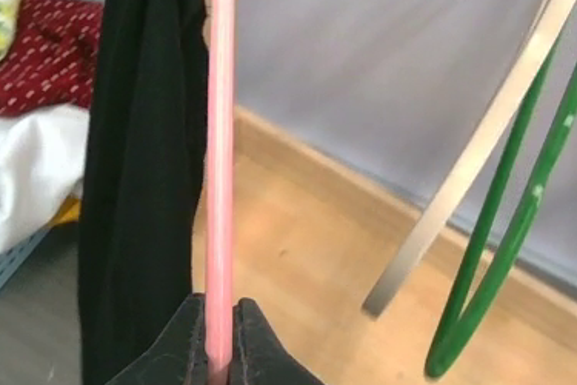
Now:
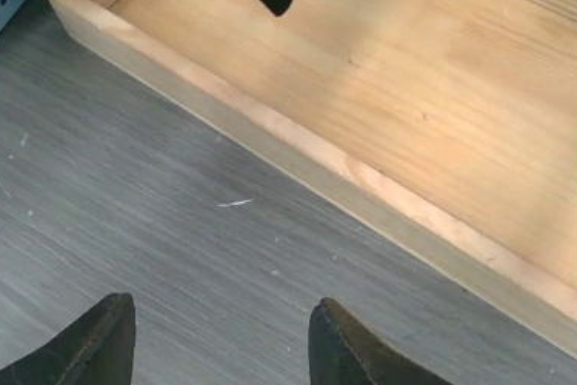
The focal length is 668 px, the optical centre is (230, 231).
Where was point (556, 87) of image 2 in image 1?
[487, 356]
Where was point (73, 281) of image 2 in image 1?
out of view
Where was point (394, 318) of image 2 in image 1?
out of view
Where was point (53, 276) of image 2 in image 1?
out of view
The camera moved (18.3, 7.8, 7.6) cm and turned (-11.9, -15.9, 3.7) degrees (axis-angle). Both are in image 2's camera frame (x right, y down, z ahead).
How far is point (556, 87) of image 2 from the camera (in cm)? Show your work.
Same point in image 1: (487, 356)
Lens distortion: small
With the camera's turn undone = (487, 356) rotated by (11.9, 15.9, -3.7) degrees = (730, 198)
Shift in x = 730 - 556 = 174 px
Pixels from centre = 730 - 230 = 500 px
Depth = (focal length * move right - pixels from centre * move ahead) / shift = (668 * 18.3 - 500 * 7.6) / 174 = (12224.4 - 3800) / 174 = 8424.4 / 174 = 48.4 cm
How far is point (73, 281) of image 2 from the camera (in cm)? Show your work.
Same point in image 1: out of view, so can't triangulate
Depth by eye ≈ 48.6 cm
